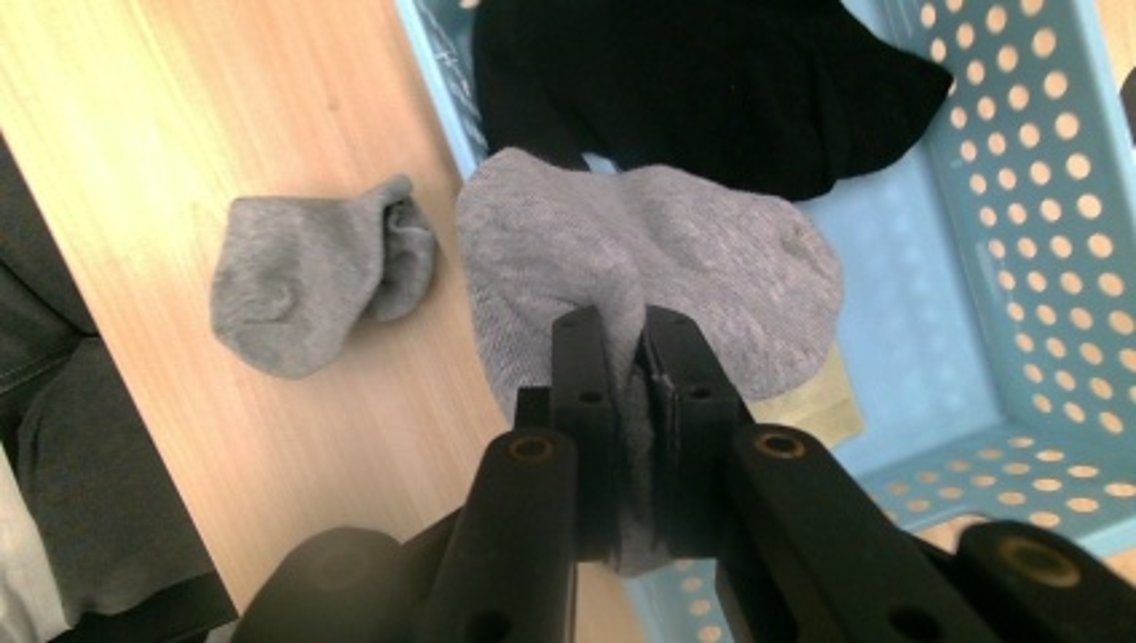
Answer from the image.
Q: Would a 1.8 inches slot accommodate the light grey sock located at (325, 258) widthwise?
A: no
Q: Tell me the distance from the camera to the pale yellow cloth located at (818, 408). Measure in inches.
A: roughly 11.1 inches
